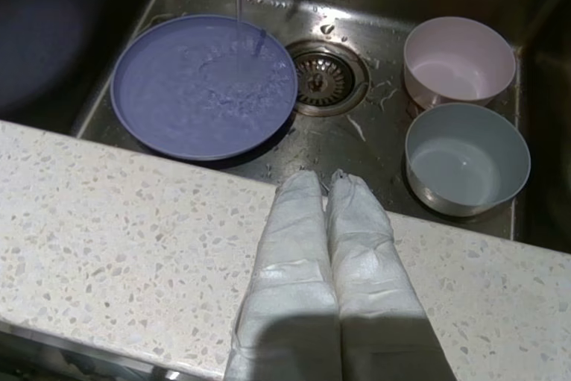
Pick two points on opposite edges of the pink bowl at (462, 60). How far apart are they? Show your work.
Real size ≈ 12.1 cm
Opposite edges: (404, 64), (515, 57)
Size in the image = √((515 - 404)² + (64 - 57)²) = 111 px
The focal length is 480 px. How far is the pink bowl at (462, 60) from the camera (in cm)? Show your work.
Distance from the camera = focal length · real size / size in the image = 480 · 12.1 / 111 = 52.3 cm
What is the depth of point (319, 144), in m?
0.53
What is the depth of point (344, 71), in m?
0.58
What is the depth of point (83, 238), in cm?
23.5
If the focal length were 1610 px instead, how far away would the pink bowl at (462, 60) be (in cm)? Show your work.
Distance from the camera = focal length · real size / size in the image = 1610 · 12.1 / 111 = 175.5 cm
